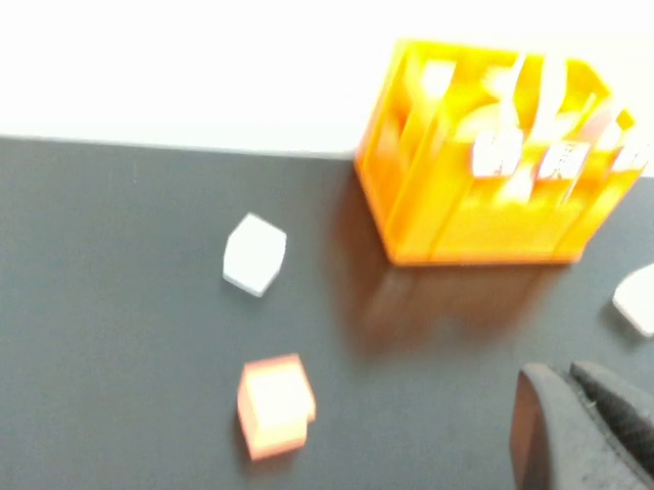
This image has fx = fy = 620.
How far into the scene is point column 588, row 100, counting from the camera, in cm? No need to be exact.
around 59 cm
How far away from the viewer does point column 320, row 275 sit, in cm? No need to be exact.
around 52 cm
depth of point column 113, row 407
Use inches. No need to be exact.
around 16 in
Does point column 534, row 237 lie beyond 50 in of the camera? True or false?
false
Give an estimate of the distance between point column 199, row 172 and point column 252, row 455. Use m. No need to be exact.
around 0.28 m
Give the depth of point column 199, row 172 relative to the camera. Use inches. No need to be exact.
around 23 in
